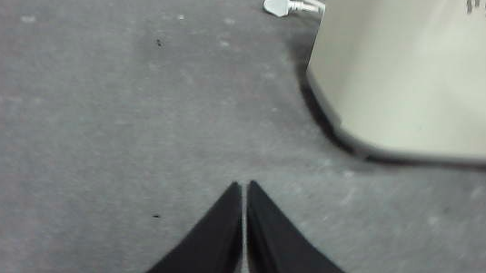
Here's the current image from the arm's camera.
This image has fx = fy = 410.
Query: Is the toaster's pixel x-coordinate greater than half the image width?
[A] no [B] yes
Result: [B]
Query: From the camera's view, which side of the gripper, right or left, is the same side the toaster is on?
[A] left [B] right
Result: [B]
